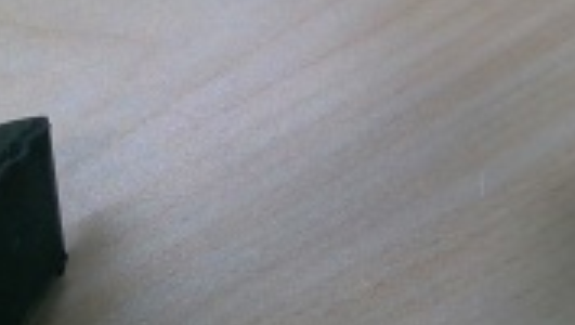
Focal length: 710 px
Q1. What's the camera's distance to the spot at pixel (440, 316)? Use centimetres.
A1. approximately 10.1 centimetres

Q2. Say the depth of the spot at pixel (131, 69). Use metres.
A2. approximately 0.117 metres

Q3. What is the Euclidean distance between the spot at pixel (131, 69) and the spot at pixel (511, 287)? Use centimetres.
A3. approximately 6.9 centimetres

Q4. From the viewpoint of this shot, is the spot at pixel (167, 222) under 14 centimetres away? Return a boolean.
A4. true

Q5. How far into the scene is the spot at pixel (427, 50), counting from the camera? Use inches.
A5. approximately 4.7 inches

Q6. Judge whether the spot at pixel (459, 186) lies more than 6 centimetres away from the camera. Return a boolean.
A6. true

